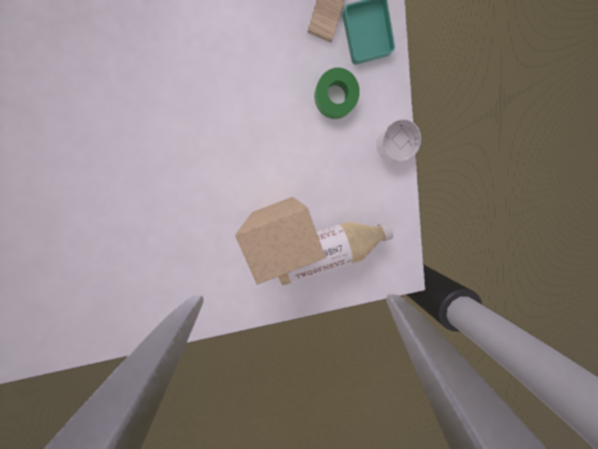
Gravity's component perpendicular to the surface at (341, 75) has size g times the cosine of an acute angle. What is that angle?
1°
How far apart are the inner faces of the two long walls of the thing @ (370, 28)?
6 cm
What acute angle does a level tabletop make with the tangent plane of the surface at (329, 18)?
0°
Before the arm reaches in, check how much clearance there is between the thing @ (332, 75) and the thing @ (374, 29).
2 cm
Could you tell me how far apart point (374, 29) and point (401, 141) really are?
17 cm
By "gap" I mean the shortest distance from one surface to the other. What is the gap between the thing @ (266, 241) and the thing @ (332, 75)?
14 cm
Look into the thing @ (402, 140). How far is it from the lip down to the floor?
2 cm
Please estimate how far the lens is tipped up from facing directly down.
12°
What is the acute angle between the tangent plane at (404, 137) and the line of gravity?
90°
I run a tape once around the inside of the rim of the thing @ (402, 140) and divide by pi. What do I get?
6 cm
